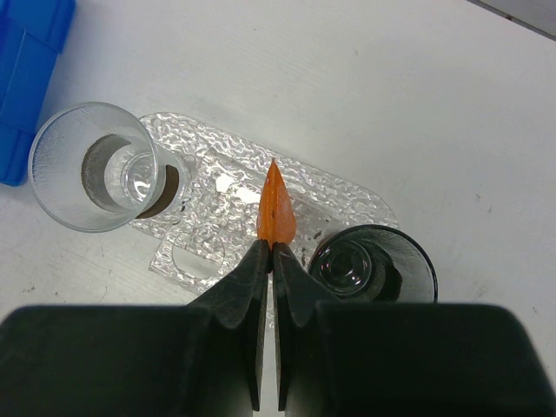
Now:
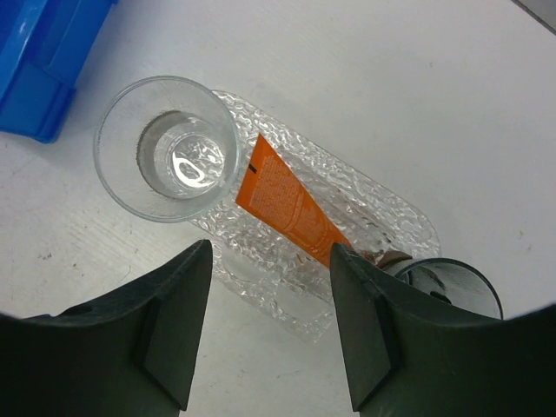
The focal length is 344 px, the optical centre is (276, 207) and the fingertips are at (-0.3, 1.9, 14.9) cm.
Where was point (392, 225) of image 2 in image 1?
[346, 209]
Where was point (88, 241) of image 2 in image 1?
[65, 270]
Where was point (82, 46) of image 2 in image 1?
[33, 95]
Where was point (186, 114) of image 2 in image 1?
[121, 136]
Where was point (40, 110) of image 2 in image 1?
[3, 157]
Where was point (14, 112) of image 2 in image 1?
out of view
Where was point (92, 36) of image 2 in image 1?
[43, 84]
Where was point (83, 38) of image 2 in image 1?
[34, 88]
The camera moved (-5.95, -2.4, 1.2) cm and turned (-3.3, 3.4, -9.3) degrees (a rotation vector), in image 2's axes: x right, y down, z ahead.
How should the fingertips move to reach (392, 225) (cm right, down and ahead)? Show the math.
Same point in image 1: (346, 209)
Lens distortion: small
Without the rotation = (346, 209) rotated by (3.3, -3.4, 9.3) degrees = (325, 199)
Disparity in x = 325 - 392 = -67 px
Pixels from centre = 325 - 276 = 49 px
Depth = (focal length * move right - pixels from centre * move ahead) / disparity = (344 * (-5.95) - 49 * 1.2) / (-67) = (-2046.8 - 58.8) / (-67) = -2105.6 / (-67) = 31.4 cm
Right of the camera = (x - centre x) * depth / focal length = (392 - 276) * 31.4 / 344 = 10.6 cm
Down from the camera = (y - centre y) * depth / focal length = (225 - 207) * 31.4 / 344 = 1.6 cm
Offset = (right, down, depth) - fingertips = (10.6, 1.6, 31.4) - (-0.3, 1.9, 14.9) = (10.9, -0.3, 16.5) cm
Is that point where the fingertips would close? no
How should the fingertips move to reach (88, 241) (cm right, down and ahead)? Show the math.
Same point in image 1: (65, 270)
Lens distortion: small
Without the rotation = (65, 270) rotated by (3.3, -3.4, 9.3) degrees = (31, 214)
Disparity in x = 31 - 88 = -57 px
Pixels from centre = 31 - 276 = -245 px
Depth = (focal length * move right - pixels from centre * move ahead) / disparity = (344 * (-5.95) - (-245) * 1.2) / (-57) = (-2046.8 - (-294)) / (-57) = -1752.8 / (-57) = 30.8 cm
Right of the camera ≈ -17.0 cm
Down from the camera ≈ 3.2 cm
Offset = (right, down, depth) - fingertips = (-17.0, 3.2, 30.8) - (-0.3, 1.9, 14.9) = (-16.7, 1.3, 15.9) cm
Is that point where the fingertips would close? no
